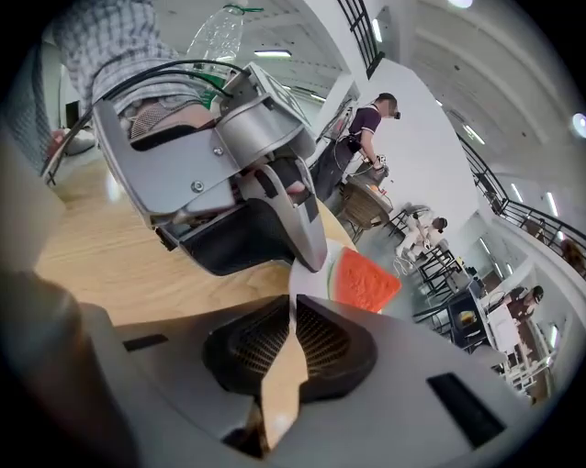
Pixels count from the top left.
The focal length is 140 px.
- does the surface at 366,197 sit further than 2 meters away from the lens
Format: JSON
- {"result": false}
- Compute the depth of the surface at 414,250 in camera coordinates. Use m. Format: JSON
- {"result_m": 2.148}
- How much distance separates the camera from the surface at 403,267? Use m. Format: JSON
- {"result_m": 1.902}
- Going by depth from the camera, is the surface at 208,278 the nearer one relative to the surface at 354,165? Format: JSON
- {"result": true}
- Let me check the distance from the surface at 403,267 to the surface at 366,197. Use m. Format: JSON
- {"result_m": 1.717}
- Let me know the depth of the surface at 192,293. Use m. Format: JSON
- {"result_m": 0.097}
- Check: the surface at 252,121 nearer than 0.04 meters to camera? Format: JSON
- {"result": false}
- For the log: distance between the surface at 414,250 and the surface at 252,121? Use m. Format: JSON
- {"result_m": 3.151}
